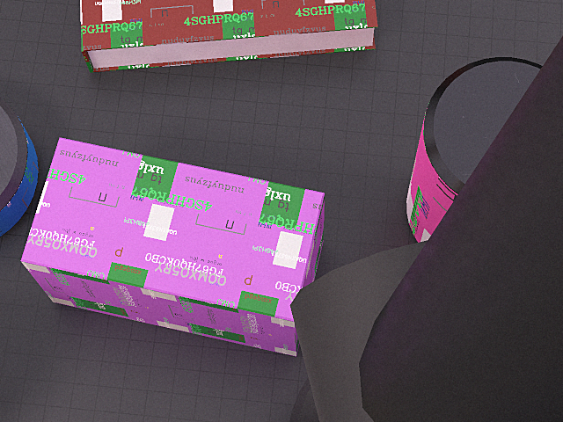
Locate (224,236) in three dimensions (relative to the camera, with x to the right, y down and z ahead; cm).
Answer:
(-2.6, 1.2, 55.7)

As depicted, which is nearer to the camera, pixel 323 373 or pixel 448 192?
pixel 323 373

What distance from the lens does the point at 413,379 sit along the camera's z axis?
0.354 m

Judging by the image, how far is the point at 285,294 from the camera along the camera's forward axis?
0.547 meters

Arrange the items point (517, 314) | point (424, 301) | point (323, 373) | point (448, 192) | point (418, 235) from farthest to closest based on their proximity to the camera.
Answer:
point (418, 235)
point (448, 192)
point (323, 373)
point (424, 301)
point (517, 314)

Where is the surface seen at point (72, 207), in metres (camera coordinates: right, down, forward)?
(-0.097, -0.002, 0.563)

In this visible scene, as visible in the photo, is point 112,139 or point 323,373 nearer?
point 323,373

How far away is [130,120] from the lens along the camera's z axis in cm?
65.9

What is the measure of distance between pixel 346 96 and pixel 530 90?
413mm

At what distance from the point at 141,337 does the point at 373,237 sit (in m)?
0.131

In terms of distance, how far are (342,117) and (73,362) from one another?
0.193 meters

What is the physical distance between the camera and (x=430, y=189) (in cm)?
55.5

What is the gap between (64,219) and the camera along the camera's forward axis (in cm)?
56.1

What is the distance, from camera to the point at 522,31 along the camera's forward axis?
2.202 feet

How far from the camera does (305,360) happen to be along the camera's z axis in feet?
1.489

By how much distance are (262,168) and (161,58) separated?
8.4 centimetres

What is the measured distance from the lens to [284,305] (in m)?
0.545
